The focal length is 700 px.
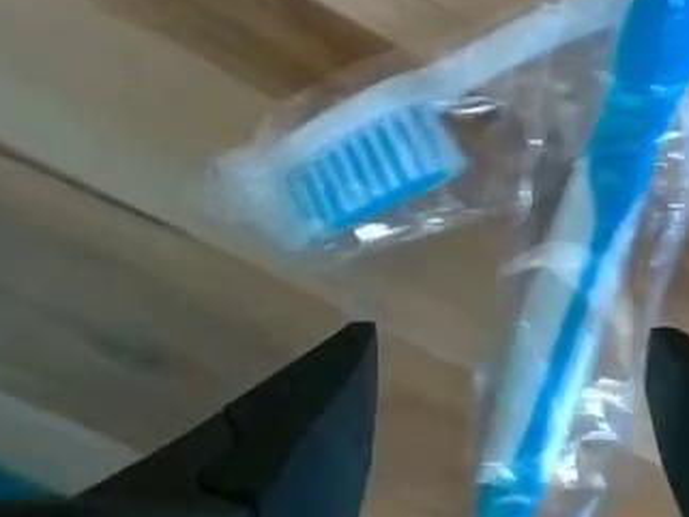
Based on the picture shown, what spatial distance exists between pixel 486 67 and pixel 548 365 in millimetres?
51

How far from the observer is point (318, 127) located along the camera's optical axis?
112mm

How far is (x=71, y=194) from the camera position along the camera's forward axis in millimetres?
124

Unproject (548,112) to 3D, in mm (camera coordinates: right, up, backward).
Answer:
(32, 23, -106)

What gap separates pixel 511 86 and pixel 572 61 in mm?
10

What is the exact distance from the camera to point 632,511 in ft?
0.42

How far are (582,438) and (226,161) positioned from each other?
8.0cm

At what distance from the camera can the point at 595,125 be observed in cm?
10.3

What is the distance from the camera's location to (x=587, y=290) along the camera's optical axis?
0.11 m

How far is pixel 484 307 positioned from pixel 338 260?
2.6cm

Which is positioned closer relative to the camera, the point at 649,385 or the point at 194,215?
the point at 649,385

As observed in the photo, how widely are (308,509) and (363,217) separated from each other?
0.191 ft

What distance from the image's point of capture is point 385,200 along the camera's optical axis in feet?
0.37

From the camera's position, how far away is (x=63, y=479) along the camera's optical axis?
5.67 inches

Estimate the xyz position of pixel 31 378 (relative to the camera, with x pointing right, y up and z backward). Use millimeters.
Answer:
(-56, -22, -138)

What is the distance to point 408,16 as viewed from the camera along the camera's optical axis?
10.6cm

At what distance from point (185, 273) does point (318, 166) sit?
1.24 inches

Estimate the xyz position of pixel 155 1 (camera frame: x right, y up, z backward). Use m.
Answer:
(-0.028, 0.040, -0.112)

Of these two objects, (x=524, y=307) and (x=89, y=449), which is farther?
(x=89, y=449)

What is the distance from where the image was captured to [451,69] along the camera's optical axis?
0.11 metres

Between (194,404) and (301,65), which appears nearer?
(301,65)
